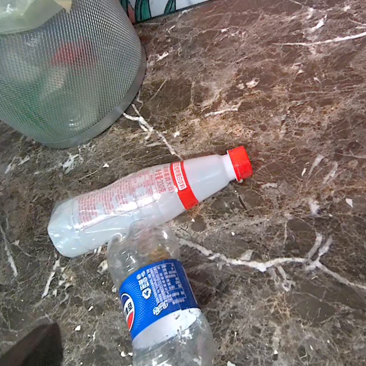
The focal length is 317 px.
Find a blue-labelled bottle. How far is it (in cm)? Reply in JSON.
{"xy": [159, 303], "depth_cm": 24.0}
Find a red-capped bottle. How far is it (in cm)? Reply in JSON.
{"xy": [139, 197], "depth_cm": 29.8}
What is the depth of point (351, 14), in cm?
38.3
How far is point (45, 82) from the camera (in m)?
0.353
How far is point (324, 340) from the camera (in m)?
0.243
